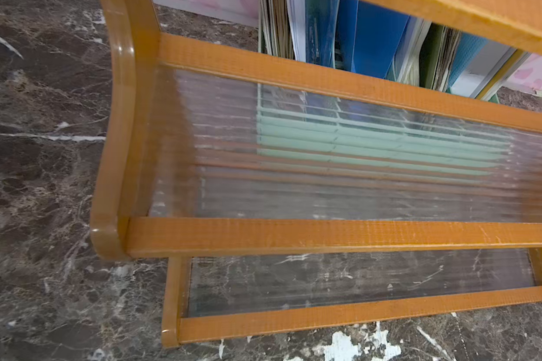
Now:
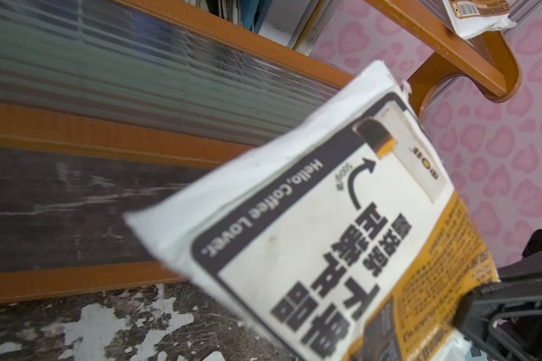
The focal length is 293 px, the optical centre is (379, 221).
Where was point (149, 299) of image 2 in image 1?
[371, 331]
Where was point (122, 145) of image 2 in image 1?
[402, 240]
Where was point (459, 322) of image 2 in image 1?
moved
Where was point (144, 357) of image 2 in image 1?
out of view
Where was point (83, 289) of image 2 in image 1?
[338, 324]
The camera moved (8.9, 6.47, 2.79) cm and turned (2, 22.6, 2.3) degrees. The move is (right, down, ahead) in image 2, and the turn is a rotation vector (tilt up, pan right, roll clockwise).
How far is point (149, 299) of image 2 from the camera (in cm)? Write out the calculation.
Match in image 1: (371, 331)
Lens distortion: small, but non-square pixels can throw off triangulation
Depth by eye: about 28.5 cm
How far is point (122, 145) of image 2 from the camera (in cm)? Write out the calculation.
Match in image 1: (402, 240)
Lens distortion: small
Corrected for the turn = (402, 240) rotated by (-2, -22.6, -2.3) degrees = (284, 253)
Shift in x = 284 - 122 = 162 px
Pixels from centre = 284 - 379 = -95 px
Depth = (focal length * move right - pixels from centre * move ahead) / shift = (293 * 8.9 - (-95) * 2.79) / 162 = (2607.7 - (-265.05)) / 162 = 2872.75 / 162 = 17.7 cm
